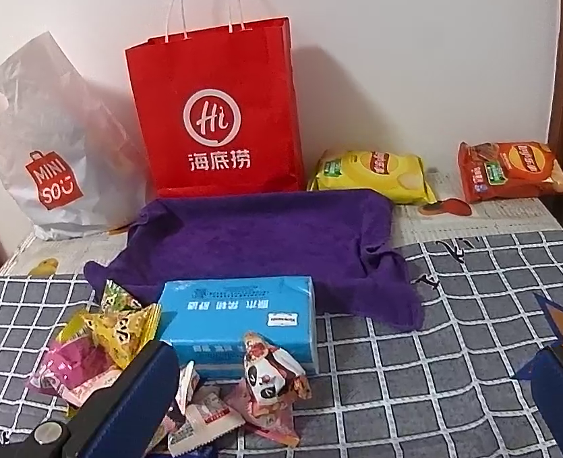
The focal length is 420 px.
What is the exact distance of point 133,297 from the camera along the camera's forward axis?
447 mm

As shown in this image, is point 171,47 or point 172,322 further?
point 171,47

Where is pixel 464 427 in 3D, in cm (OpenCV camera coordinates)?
(14.6, 16.7, 29.2)

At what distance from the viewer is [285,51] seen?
1.636 ft

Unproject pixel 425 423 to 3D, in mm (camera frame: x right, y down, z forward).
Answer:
(115, 165, 307)

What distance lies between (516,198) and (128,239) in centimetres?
59.4

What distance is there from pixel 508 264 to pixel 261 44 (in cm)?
41.5

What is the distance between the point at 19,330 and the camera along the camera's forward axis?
1.511 ft

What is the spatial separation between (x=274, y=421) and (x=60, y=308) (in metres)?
0.343

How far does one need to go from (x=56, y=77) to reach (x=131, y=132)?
0.682 feet

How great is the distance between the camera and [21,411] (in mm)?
351

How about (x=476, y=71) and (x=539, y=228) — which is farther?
(x=476, y=71)

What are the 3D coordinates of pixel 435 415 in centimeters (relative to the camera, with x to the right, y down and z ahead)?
(12.6, 16.1, 31.2)

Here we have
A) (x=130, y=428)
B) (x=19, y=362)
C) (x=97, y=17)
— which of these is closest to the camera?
(x=130, y=428)

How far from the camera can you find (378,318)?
16.35 inches

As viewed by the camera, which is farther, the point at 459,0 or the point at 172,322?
the point at 459,0

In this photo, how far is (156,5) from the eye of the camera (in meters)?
0.589

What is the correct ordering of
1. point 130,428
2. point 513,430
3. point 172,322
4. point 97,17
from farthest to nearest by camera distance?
1. point 97,17
2. point 172,322
3. point 513,430
4. point 130,428

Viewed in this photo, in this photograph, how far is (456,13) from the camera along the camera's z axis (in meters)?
0.559

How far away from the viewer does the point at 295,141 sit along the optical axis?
582mm

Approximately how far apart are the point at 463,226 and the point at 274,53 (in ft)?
1.137

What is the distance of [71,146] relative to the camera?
0.545m

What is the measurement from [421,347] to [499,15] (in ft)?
1.788
